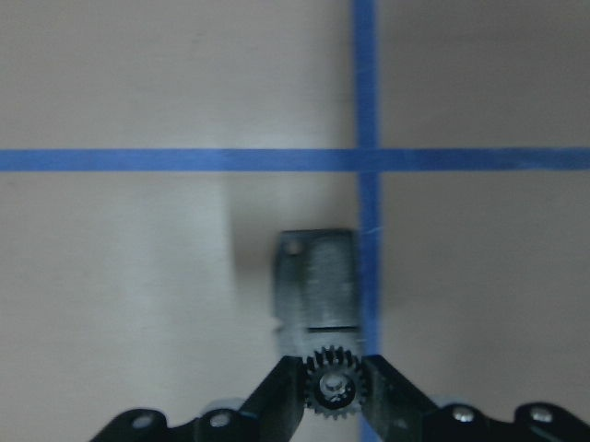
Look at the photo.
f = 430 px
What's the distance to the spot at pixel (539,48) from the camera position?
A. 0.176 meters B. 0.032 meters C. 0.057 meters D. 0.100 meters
A
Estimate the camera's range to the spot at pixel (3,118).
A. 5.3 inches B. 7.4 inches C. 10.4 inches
B
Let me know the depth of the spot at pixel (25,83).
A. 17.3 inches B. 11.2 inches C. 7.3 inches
C
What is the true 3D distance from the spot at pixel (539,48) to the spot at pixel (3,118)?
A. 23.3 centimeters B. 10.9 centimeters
A
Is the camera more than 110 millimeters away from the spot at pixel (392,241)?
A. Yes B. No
A
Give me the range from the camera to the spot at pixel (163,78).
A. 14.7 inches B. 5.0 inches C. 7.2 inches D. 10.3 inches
C
